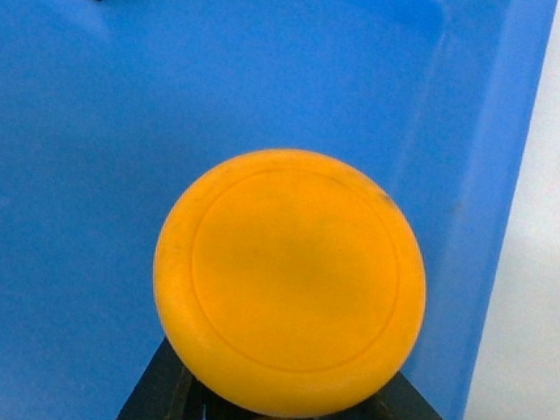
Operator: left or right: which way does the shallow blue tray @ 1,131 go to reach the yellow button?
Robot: right
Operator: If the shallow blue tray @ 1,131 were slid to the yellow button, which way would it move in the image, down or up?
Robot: down
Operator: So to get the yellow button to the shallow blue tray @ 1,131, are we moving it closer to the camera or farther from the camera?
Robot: farther
